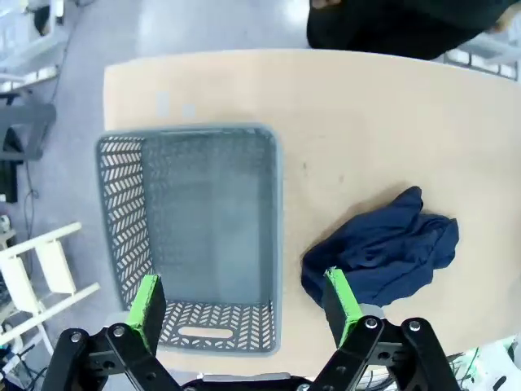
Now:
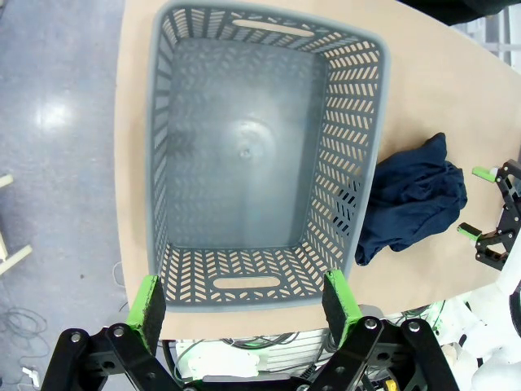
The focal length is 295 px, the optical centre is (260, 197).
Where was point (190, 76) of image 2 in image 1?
[156, 168]
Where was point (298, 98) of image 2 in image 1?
[247, 176]
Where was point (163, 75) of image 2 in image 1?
[120, 179]
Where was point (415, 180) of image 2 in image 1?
[365, 246]
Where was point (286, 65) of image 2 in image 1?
[231, 148]
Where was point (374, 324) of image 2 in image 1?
on the gripper
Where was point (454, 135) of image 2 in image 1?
[444, 183]
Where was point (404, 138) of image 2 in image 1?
[373, 196]
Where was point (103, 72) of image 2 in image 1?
hidden
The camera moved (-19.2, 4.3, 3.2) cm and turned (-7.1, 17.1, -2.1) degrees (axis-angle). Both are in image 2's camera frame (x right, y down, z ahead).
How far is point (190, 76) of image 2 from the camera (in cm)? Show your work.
Same point in image 1: (156, 168)
Lens distortion: too large to triangulate
Depth ≈ 32.7 cm
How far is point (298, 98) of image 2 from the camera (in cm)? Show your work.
Same point in image 1: (247, 176)
Lens distortion: small
Corrected for the turn = (247, 176) rotated by (7.1, -17.1, 2.1) degrees = (155, 134)
Disparity in x = 155 − 298 = -143 px
Pixels from centre = 155 − 260 = -105 px
Depth = (focal length × move right − pixels from centre × move ahead) ÷ disparity = (295 × (-19.2) − (-105) × 3.2) ÷ (-143) = (-5664 − (-336)) ÷ (-143) = -5328 ÷ (-143) = 37.3 cm
